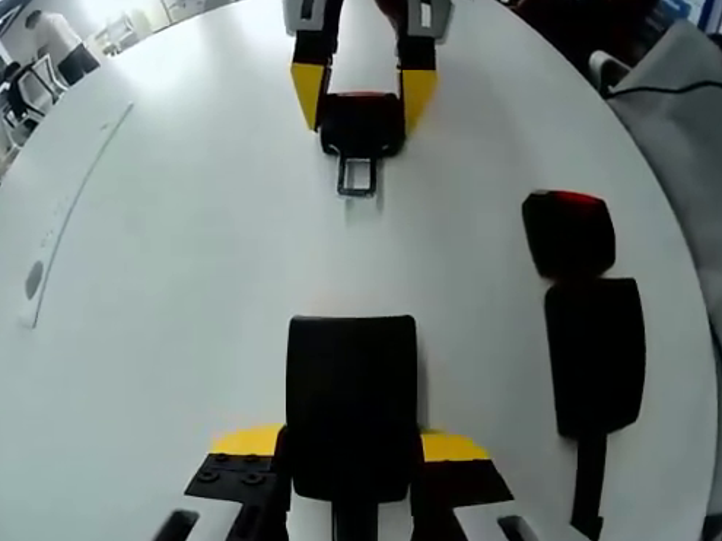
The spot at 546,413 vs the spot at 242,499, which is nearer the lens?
spot at 242,499
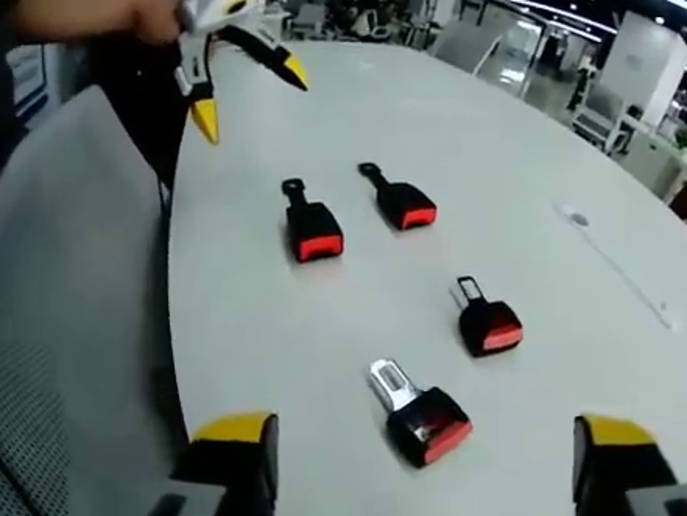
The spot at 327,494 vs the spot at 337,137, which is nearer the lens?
spot at 327,494
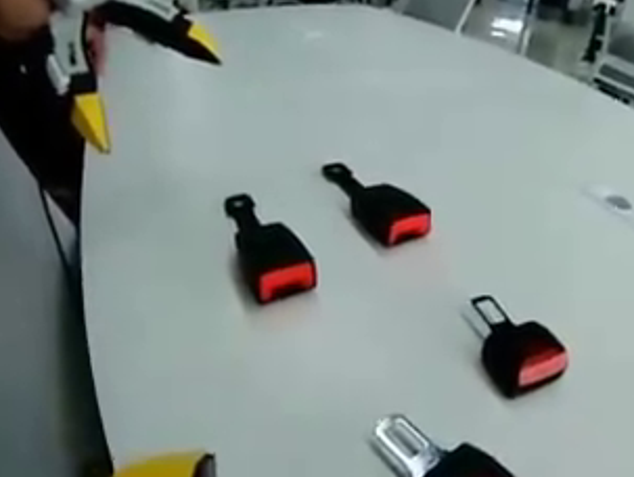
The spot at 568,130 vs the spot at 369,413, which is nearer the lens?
spot at 369,413
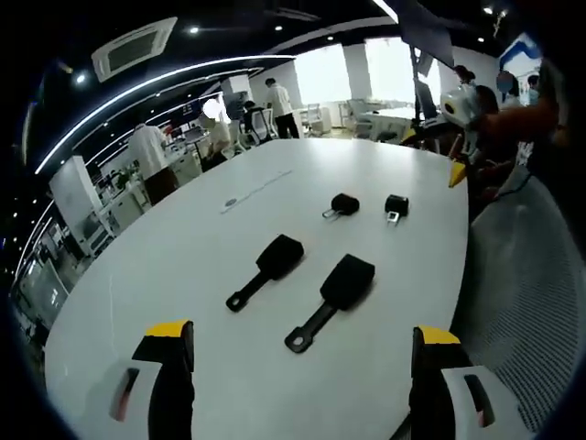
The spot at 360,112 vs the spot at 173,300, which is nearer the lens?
spot at 173,300
